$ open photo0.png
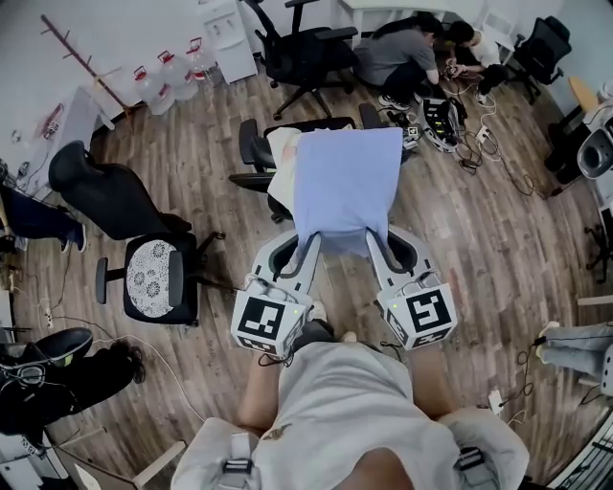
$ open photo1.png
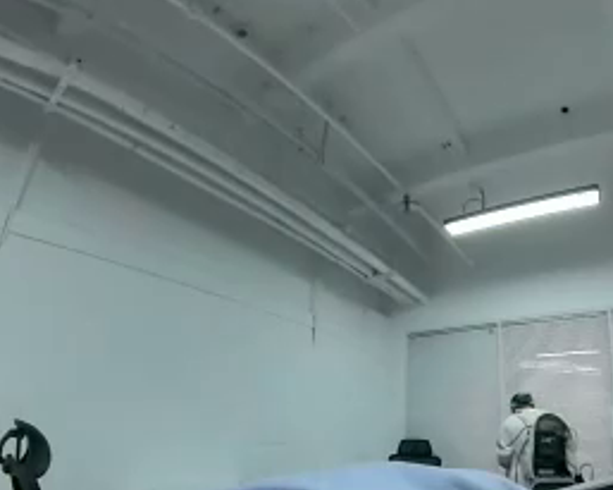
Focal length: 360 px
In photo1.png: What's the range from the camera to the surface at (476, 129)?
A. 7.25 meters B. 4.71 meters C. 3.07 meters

C.

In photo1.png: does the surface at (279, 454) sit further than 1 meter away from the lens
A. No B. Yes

B.

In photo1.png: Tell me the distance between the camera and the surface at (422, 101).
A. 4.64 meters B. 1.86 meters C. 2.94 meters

C.

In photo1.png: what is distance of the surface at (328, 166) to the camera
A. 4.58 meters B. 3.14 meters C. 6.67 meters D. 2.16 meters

B.

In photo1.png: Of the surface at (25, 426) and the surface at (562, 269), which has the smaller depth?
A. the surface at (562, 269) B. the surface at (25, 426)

B.

